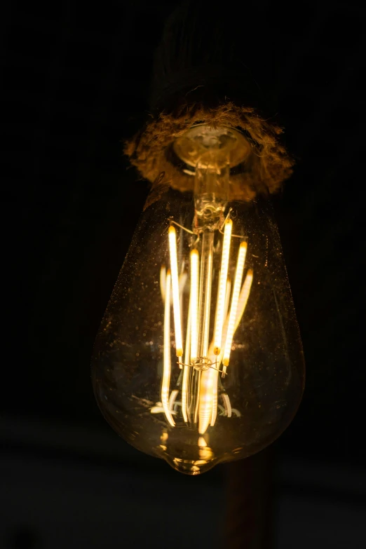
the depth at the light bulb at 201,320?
0.27 m
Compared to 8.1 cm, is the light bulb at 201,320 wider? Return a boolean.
false
